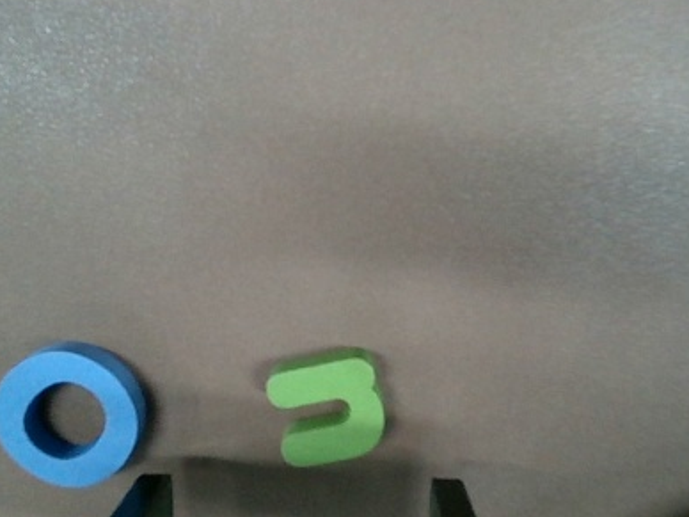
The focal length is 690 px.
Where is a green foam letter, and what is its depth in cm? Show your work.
Position in the image: (331, 407)
Edge pixels: (315, 357), (338, 461)
Size in pixels = √((338 - 315)² + (461 - 357)²) = 107 px
Physical size ≈ 2.4 cm
Depth = focal length × physical size / size in pixels = 690 × 2.4 / 107 = 15.5 cm
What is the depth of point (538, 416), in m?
0.16
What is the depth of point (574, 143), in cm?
14.7
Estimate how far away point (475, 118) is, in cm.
14.6
